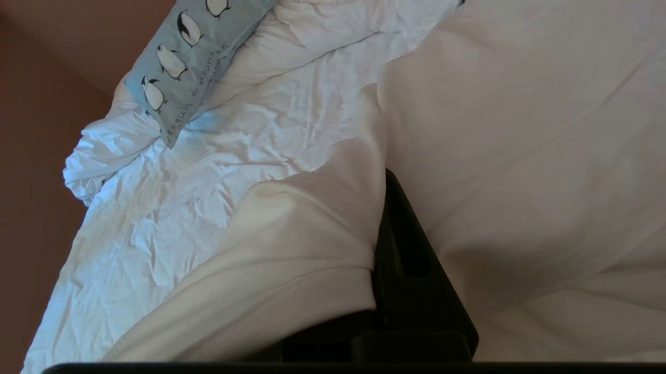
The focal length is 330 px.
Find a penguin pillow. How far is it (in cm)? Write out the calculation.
Pixel: (206, 27)
Edges: (158, 29), (222, 74)
Apparent size = sqrt((222 - 158)^2 + (74 - 29)^2) = 78 px
Real size: about 23.3 cm
Distance from the camera = focal length * real size / apparent size = 330 * 23.3 / 78 = 98.6 cm
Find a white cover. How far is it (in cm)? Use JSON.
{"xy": [163, 194], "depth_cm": 108.1}
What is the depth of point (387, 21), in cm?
86.6
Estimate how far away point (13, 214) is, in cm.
178.8
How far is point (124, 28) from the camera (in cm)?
219.3
